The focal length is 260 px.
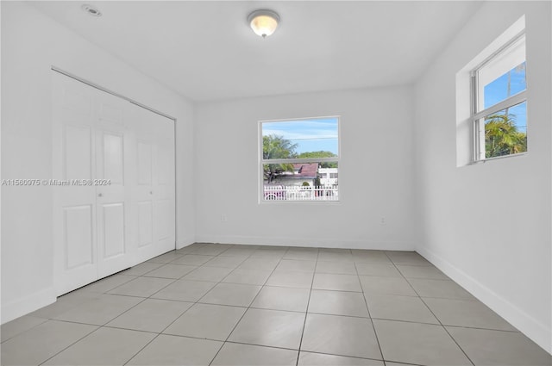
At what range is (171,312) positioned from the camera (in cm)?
213

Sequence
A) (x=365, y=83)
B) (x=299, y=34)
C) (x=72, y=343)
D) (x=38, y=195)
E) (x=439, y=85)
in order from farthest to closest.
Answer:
(x=365, y=83) → (x=439, y=85) → (x=299, y=34) → (x=38, y=195) → (x=72, y=343)

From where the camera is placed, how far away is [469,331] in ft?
5.93

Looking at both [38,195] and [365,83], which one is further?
[365,83]

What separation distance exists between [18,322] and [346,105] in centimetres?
447

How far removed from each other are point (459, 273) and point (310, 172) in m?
2.48

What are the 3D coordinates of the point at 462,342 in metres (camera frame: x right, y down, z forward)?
(1.21, 1.03, 1.69)

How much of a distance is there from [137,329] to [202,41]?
2.71 meters

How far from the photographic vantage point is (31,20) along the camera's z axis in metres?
2.20

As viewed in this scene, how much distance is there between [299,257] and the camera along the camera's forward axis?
3750mm

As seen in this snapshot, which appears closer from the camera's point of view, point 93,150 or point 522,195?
point 522,195

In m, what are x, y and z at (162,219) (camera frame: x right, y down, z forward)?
(-1.71, 0.55, 3.96)

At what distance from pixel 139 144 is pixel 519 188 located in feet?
12.9

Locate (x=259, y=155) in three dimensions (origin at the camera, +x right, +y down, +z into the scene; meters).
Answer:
(-0.29, -0.48, 4.59)

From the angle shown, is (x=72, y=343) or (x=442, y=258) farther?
(x=442, y=258)

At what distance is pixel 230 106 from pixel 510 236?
13.5ft

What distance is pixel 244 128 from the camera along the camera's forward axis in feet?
15.1

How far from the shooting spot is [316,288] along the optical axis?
260 cm

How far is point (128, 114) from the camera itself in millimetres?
3301

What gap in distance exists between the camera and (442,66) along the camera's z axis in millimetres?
3051

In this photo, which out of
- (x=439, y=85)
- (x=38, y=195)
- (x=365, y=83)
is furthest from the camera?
(x=365, y=83)

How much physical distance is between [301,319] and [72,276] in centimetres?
226

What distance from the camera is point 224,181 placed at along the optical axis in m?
4.66
